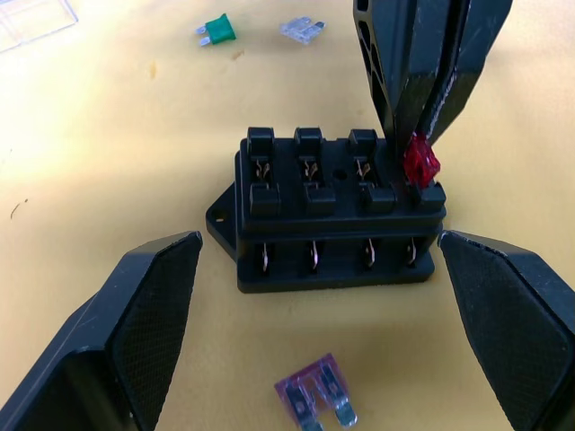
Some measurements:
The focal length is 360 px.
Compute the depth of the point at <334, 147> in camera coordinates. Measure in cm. 12.2 cm
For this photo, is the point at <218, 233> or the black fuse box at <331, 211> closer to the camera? the black fuse box at <331, 211>
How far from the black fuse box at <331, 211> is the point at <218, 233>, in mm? 47 mm
